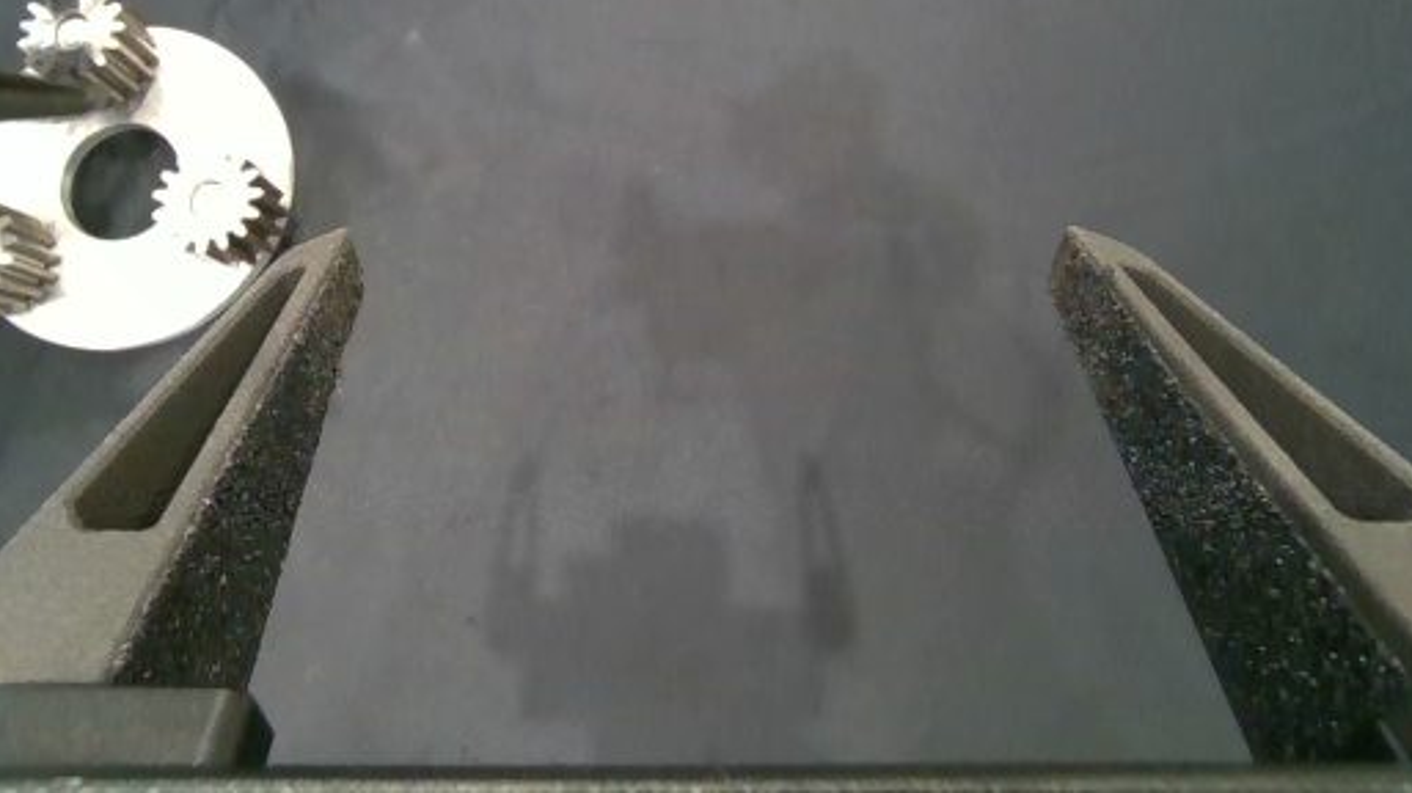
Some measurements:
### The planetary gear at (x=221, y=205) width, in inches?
1.8 in

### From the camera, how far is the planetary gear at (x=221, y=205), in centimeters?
32.8 cm

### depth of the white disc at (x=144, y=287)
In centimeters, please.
35.2 cm

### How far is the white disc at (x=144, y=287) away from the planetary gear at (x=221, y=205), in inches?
2.2 in

